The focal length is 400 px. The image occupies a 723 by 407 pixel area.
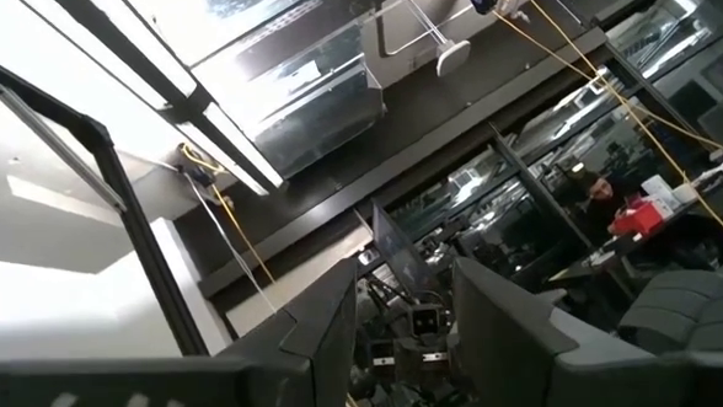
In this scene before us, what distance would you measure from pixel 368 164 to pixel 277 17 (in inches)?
77.36

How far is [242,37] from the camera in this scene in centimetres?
232.0

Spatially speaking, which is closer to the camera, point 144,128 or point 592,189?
point 144,128

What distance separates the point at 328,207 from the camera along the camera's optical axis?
3.94 metres

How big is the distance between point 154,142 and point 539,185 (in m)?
3.50

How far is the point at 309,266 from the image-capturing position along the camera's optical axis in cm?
421.0

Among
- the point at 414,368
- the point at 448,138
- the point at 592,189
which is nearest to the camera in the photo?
the point at 414,368

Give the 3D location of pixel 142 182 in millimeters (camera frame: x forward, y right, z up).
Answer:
(3403, -1848, 177)

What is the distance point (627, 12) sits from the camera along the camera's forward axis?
428.6cm

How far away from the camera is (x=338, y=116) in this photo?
3.49 m

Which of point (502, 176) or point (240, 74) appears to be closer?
point (240, 74)

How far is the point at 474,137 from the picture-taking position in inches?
163.04

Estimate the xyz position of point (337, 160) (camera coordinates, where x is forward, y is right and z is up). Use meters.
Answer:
(4.122, -0.242, 0.441)

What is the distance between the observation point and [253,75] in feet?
8.59

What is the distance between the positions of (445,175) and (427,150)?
0.41 meters

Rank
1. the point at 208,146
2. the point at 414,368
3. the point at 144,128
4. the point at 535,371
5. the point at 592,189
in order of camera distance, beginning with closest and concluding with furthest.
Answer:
the point at 535,371
the point at 414,368
the point at 208,146
the point at 144,128
the point at 592,189

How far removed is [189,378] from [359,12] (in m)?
2.83

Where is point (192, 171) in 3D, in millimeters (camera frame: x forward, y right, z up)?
(3637, -1521, 289)

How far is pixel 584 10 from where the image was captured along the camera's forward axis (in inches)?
168.34

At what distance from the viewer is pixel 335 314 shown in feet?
0.24

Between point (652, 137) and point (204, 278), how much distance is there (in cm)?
452.5

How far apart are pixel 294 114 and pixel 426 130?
152.1 centimetres

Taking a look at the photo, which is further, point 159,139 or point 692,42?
point 692,42
